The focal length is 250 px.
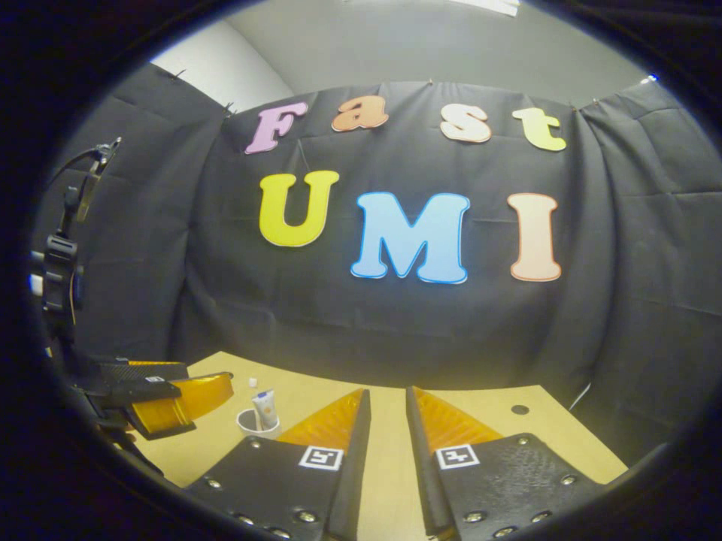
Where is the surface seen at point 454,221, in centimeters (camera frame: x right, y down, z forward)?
(28.3, -17.4, 69.1)

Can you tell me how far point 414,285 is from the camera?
711mm

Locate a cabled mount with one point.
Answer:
(64, 256)

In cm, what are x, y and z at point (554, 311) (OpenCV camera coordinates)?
(60.5, 14.6, 57.6)

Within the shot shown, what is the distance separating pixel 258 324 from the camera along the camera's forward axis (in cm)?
83.4

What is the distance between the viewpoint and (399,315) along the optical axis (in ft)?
2.350

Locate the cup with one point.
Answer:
(250, 426)

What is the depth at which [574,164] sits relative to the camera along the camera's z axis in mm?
570

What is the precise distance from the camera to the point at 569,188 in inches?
22.84

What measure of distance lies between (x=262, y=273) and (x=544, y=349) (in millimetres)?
1017

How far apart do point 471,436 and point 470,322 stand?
0.659 meters

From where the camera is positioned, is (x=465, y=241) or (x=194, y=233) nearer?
(x=465, y=241)

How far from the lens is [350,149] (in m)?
0.800

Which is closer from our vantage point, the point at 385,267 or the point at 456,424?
the point at 456,424

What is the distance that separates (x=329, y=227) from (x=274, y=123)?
2.325ft

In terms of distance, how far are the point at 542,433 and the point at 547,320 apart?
0.408 metres

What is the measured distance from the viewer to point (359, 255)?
2.495 ft

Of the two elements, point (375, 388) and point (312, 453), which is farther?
point (375, 388)

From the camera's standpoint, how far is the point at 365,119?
807 millimetres
